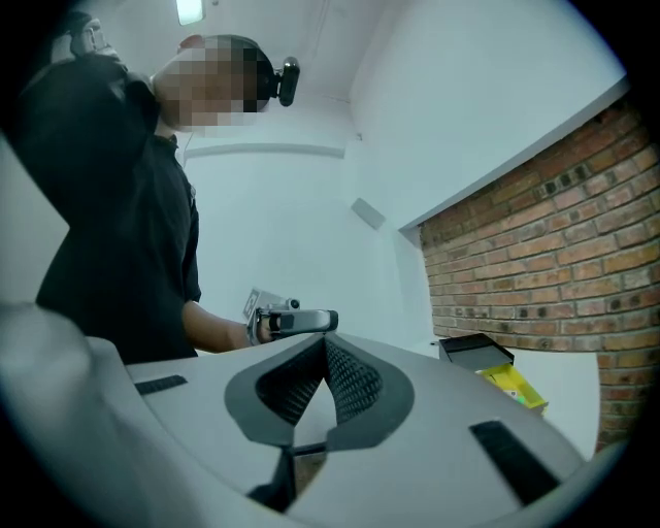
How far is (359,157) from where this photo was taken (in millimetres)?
1043

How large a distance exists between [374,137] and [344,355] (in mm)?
1414

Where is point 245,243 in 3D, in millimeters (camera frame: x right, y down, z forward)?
(-469, -87, 829)

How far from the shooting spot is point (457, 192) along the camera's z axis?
1.642 feet

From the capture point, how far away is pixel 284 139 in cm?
101.4

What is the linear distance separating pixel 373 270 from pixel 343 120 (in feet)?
4.861

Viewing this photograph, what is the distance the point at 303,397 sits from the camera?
0.239ft

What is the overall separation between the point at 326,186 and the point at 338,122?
812 mm

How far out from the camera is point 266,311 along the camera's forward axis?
23.9 centimetres

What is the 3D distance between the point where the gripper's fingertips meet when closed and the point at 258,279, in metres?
0.791

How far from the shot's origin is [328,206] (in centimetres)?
101.7

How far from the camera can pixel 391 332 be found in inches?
34.83

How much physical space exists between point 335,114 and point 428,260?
1.599 m

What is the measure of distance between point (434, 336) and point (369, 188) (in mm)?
1018

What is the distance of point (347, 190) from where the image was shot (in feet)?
3.504

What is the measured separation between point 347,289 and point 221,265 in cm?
73.6

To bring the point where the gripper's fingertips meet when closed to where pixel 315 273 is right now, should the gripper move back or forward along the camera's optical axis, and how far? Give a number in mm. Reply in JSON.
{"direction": "forward", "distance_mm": 779}

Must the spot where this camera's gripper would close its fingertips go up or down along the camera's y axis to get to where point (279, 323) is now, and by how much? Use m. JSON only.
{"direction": "down", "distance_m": 0.044}

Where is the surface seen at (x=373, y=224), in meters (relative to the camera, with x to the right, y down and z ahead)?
(0.317, -0.239, 1.027)

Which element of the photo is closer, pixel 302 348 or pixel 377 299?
pixel 302 348

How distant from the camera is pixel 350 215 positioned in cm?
104.0

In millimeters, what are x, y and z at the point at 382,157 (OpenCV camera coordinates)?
(390, -730, 961)

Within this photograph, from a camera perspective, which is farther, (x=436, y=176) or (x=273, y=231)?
(x=273, y=231)

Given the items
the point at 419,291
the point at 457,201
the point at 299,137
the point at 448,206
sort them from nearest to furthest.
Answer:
the point at 457,201 < the point at 448,206 < the point at 419,291 < the point at 299,137

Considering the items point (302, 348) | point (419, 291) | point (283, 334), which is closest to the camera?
point (302, 348)

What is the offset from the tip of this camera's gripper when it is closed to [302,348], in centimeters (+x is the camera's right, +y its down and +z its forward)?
(-0.7, -0.3, -2.6)

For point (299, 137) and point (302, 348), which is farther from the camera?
point (299, 137)
